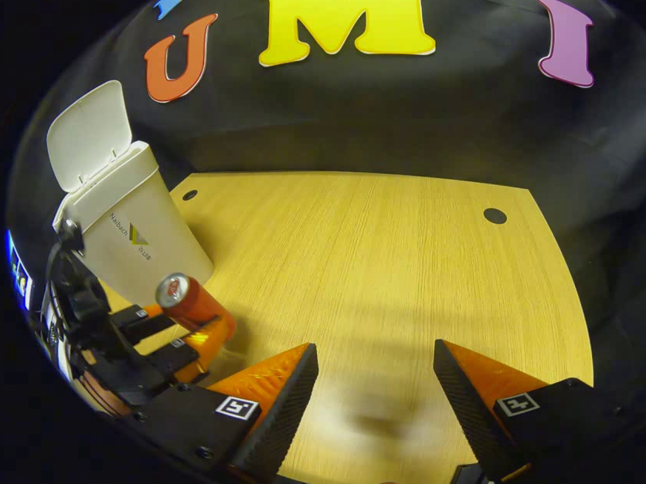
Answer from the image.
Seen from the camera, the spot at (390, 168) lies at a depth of fifty-nine centimetres.
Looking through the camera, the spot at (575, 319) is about twenty-four centimetres away.
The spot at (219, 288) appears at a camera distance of forty-five centimetres.
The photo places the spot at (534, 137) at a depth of thirty-five centimetres.
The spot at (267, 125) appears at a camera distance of fifty-five centimetres.
